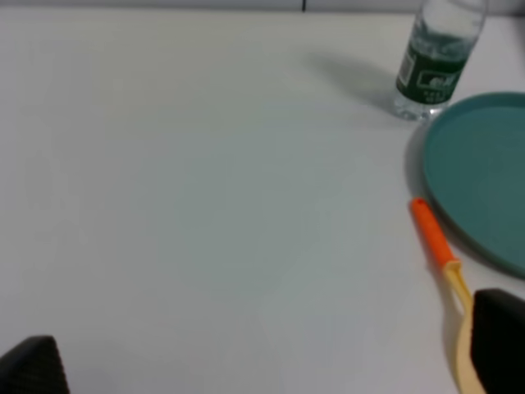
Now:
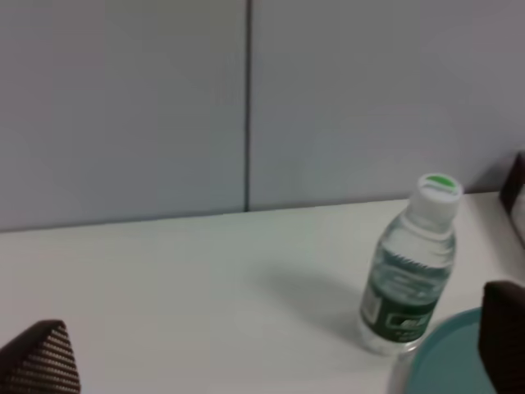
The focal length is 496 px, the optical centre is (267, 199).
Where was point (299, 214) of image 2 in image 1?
[350, 16]
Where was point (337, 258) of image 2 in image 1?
[381, 51]
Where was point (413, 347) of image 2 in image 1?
[437, 113]
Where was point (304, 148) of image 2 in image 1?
out of view
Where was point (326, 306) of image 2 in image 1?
[366, 82]
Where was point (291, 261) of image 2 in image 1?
[340, 49]
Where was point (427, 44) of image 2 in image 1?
out of view
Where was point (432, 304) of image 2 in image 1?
[459, 64]
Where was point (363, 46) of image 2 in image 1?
out of view
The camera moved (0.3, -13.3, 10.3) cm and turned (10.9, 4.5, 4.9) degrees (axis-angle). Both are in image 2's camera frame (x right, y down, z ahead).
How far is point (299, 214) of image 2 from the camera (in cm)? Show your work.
In image 1: (350, 16)
Lens distortion: small
With the camera's turn undone = (350, 16) rotated by (-10.9, -4.5, -4.9) degrees = (296, 114)
Disparity in y = 114 - 214 = -100 px
Pixels from centre = 114 - 199 = -85 px
Depth = (focal length * move down - pixels from centre * move ahead) / disparity = (496 * (-13.3) - (-85) * 10.3) / (-100) = (-6596.8 - (-875.5)) / (-100) = -5721.3 / (-100) = 57.2 cm
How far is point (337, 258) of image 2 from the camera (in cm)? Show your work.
In image 1: (381, 51)
Lens distortion: small
With the camera's turn undone = (381, 51) rotated by (-10.9, -4.5, -4.9) degrees = (329, 144)
Disparity in y = 144 - 258 = -114 px
Pixels from centre = 144 - 199 = -55 px
Depth = (focal length * move down - pixels from centre * move ahead) / disparity = (496 * (-13.3) - (-55) * 10.3) / (-114) = (-6596.8 - (-566.5)) / (-114) = -6030.3 / (-114) = 52.9 cm
